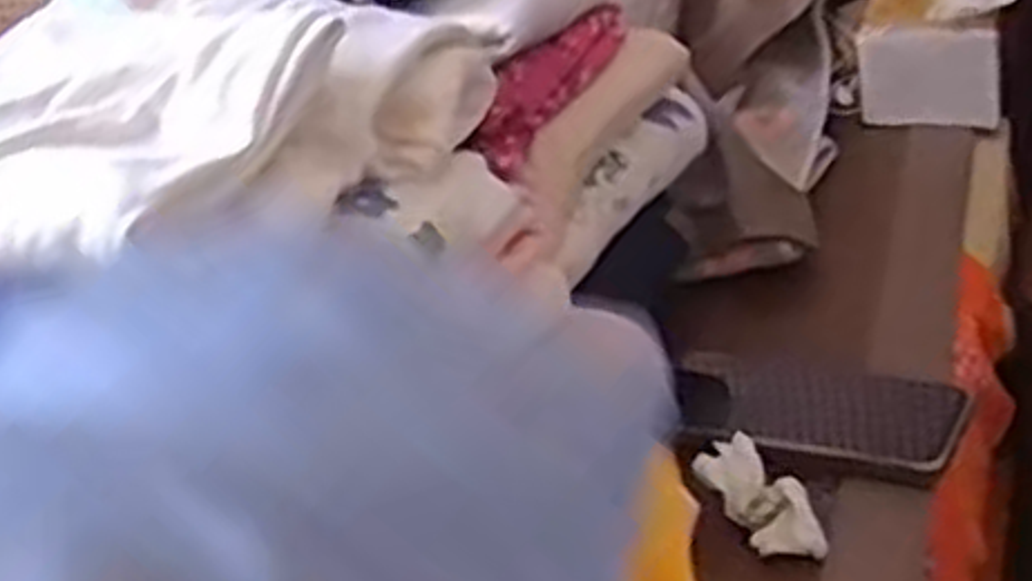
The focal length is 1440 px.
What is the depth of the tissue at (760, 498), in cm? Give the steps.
Opposite edges: (717, 440), (814, 562)
Real size ≈ 7.1 cm
Size in the image = √((814 − 717)² + (562 − 440)²) = 156 px
Distance from the camera = focal length × real size ÷ size in the image = 1440 × 7.1 ÷ 156 = 65.5 cm
